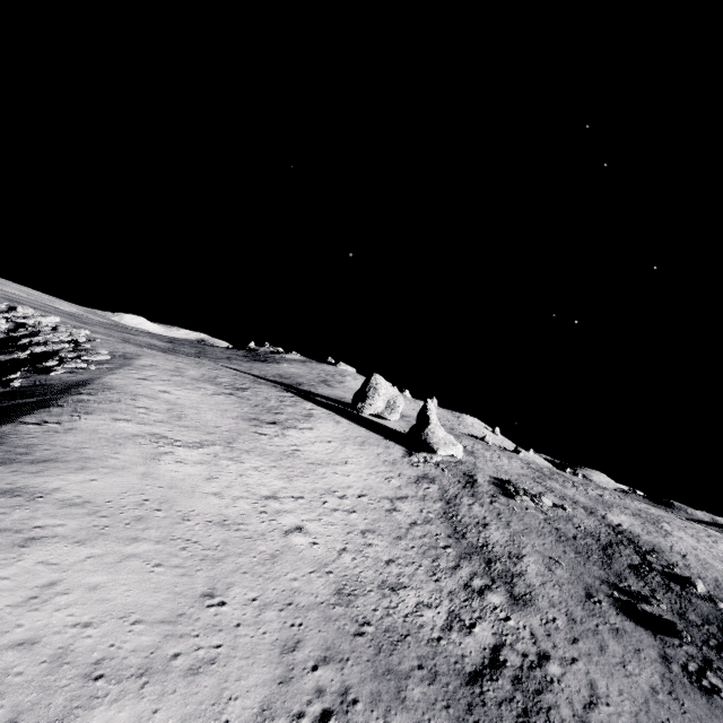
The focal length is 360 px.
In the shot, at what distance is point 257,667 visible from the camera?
11508 millimetres

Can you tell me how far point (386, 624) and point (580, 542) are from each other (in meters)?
22.8

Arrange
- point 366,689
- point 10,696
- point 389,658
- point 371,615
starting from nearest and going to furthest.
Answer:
point 10,696
point 366,689
point 389,658
point 371,615

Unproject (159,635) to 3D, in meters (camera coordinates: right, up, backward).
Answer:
(-6.15, -8.35, -11.02)

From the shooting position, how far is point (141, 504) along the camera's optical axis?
54.6 feet

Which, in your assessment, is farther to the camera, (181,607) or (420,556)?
(420,556)

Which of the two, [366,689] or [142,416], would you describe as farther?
[142,416]

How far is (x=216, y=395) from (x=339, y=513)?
18.9 m

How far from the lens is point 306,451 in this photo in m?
32.0

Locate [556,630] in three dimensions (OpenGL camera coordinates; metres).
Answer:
(10.60, -14.65, -19.66)

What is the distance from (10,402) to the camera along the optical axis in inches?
890

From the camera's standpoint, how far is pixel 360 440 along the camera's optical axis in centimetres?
4044

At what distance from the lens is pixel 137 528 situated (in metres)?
15.1

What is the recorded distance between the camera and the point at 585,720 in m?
14.3

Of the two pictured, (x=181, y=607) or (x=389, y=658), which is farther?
(x=389, y=658)

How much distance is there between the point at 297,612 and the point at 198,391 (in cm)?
2544

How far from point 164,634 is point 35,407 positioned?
1813 centimetres

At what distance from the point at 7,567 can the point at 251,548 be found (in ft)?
29.2

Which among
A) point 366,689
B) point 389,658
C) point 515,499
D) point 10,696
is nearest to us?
point 10,696

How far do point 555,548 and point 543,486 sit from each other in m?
16.1

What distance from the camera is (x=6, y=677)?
8.24 m

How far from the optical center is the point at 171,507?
57.2 ft

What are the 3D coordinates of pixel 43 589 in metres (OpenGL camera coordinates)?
(-9.40, -6.73, -10.69)
